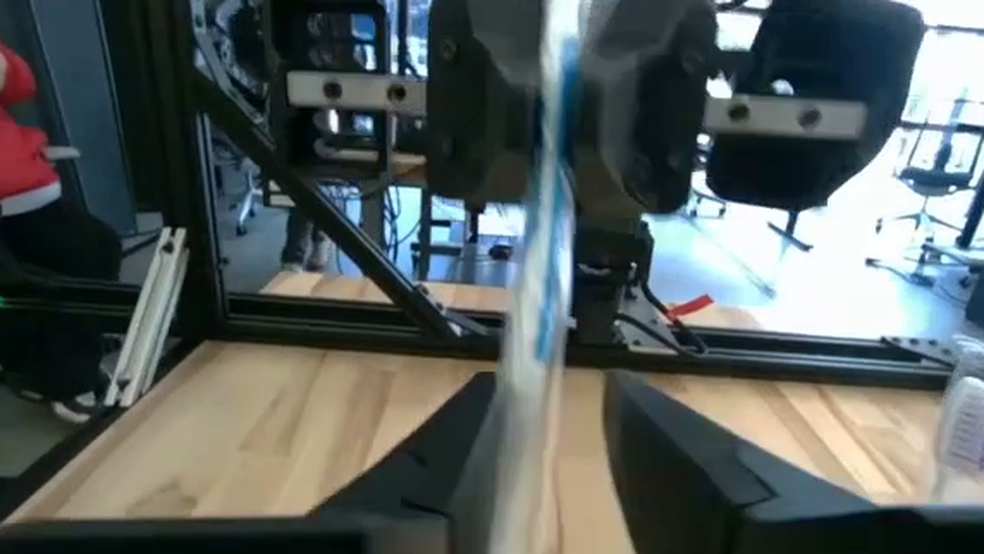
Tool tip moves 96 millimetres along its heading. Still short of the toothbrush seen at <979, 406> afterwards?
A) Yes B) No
B) No
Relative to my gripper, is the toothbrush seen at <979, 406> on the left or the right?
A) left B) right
B) right
